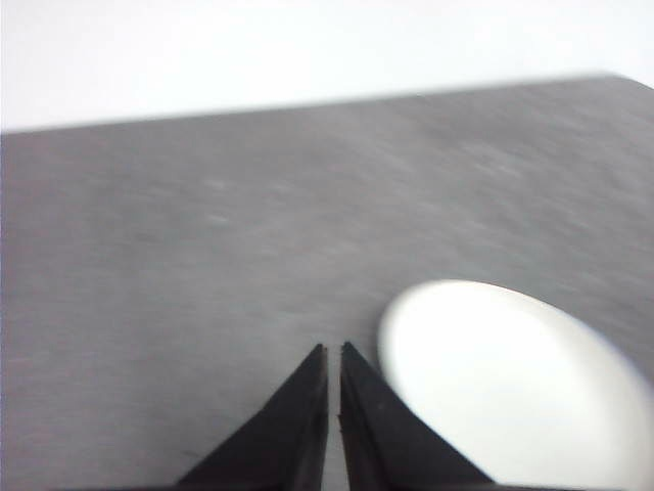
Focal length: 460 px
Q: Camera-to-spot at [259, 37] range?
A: 0.686 m.
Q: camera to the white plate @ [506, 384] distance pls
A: 0.389 m.
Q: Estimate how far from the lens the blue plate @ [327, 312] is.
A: Not in this picture.
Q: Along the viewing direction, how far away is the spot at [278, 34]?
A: 0.694 m.
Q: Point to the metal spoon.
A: Not visible.
